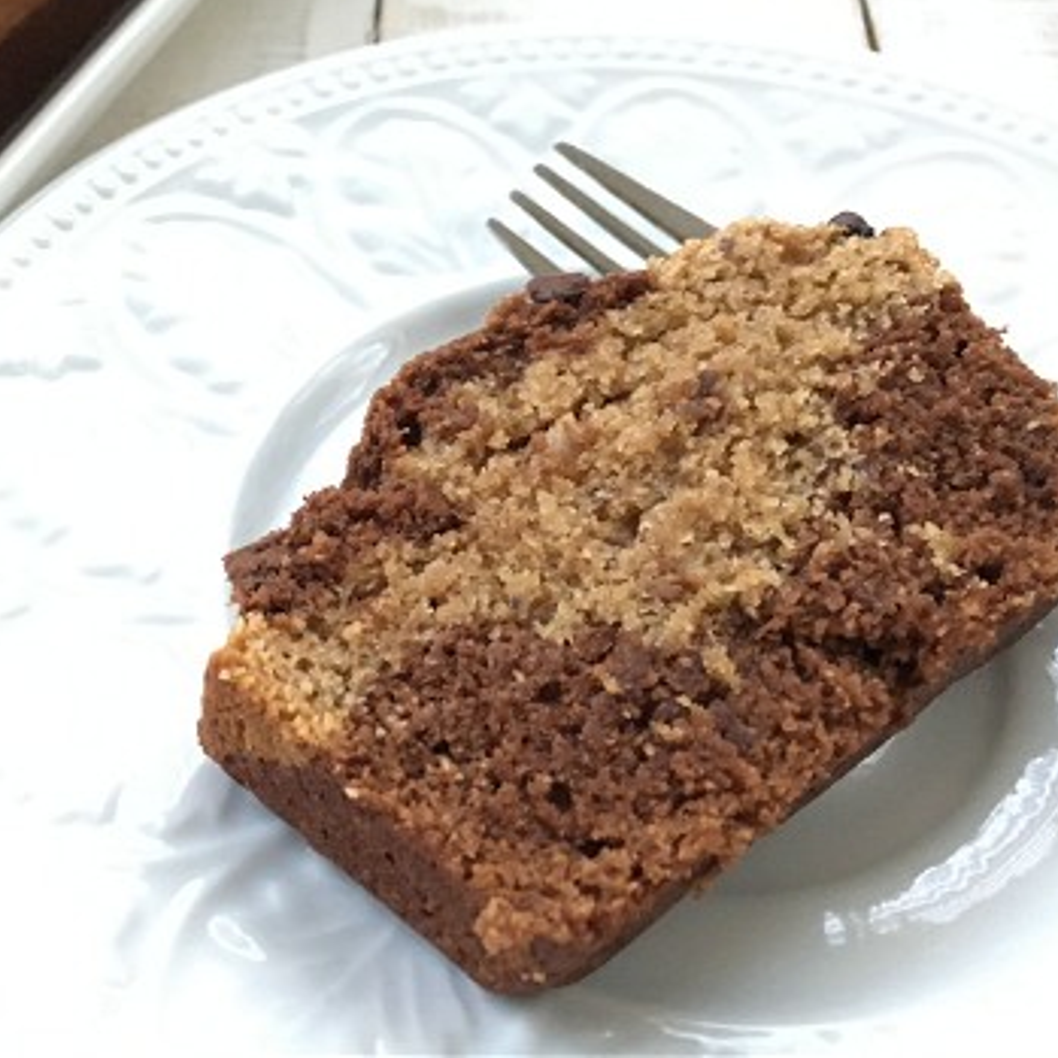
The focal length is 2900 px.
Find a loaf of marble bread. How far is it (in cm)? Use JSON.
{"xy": [647, 586], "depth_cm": 30.2}
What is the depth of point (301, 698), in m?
0.294
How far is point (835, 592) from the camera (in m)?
0.298
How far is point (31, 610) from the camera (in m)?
0.310
